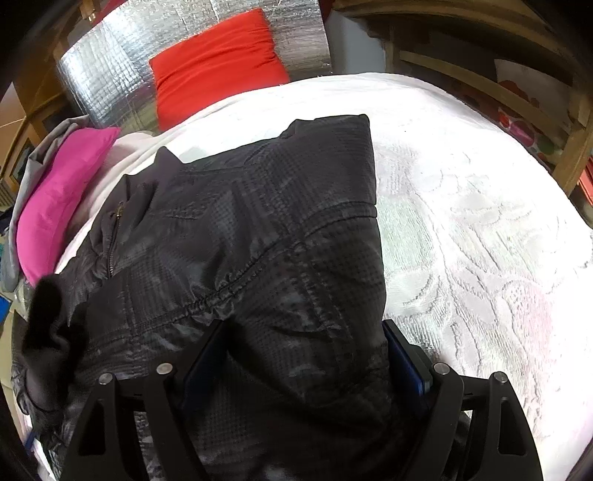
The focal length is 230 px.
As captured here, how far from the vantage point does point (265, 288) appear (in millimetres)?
104

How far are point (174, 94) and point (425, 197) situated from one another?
0.691 metres

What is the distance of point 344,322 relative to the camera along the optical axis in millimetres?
91

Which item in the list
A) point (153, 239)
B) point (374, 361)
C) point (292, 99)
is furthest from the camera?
point (292, 99)

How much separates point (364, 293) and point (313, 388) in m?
0.048

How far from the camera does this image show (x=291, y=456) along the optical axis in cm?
7.1

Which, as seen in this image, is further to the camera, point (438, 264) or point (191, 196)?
point (191, 196)

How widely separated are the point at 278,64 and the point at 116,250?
0.620 meters

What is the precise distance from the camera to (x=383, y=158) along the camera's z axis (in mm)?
187

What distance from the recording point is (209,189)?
0.174m

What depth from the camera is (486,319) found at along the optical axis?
0.102 meters

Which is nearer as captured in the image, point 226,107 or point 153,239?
point 153,239

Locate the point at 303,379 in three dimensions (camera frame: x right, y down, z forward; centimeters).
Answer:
(0.2, 5.2, 9.0)

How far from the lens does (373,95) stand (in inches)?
11.07

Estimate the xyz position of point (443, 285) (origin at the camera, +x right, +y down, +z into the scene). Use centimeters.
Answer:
(9.1, 1.6, 12.3)

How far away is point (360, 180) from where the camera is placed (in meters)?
0.103

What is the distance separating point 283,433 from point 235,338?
5.4 centimetres

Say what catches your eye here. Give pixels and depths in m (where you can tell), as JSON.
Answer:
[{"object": "dark grey checked quilted jacket", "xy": [259, 229], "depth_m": 0.113}, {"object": "white textured bedspread", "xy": [482, 222], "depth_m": 0.133}, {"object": "pink cushion", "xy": [56, 200]}]
